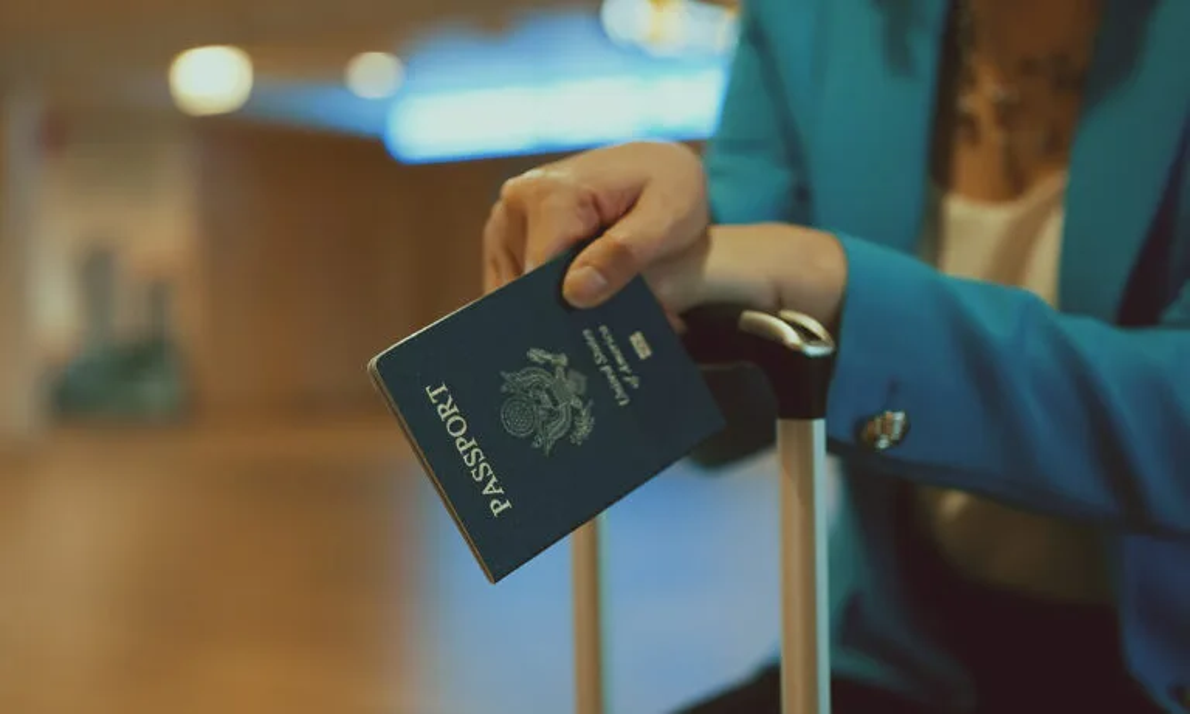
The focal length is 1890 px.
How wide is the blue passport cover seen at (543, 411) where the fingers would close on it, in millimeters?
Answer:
It measures about 89mm.
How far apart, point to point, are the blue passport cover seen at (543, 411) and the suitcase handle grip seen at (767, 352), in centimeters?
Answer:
approx 8.3cm
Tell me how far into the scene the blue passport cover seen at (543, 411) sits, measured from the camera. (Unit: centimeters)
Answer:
Maybe 66.2cm.
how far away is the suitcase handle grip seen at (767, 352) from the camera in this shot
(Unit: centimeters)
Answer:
It's about 67.3cm away.
